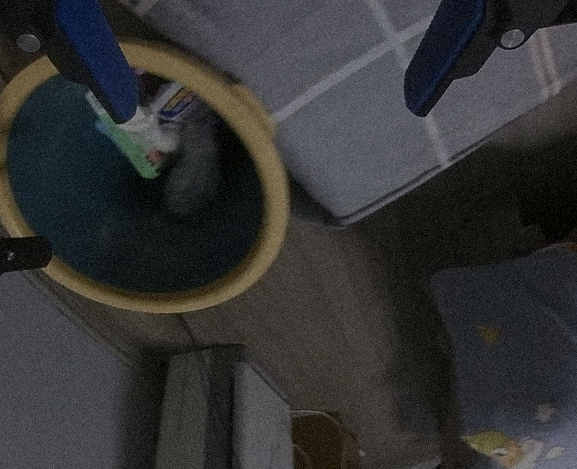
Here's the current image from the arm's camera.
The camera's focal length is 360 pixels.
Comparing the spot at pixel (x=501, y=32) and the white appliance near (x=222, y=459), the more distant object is the white appliance near (x=222, y=459).
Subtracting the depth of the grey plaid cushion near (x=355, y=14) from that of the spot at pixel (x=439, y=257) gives 16.9 in.
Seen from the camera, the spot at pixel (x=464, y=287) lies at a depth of 18.2 in.
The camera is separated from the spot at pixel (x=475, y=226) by 22.7 in.
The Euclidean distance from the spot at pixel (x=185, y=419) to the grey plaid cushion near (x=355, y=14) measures 33.9 in.
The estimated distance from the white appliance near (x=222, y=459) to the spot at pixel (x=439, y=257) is 24.2 in.
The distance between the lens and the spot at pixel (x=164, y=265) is 13.8 in.
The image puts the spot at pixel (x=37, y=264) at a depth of 6.5 in.
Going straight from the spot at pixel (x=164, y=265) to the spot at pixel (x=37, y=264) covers 7.4 in.
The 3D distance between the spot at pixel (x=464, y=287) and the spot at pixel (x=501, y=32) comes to 18.4 in.
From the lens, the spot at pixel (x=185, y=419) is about 29.6 in away.
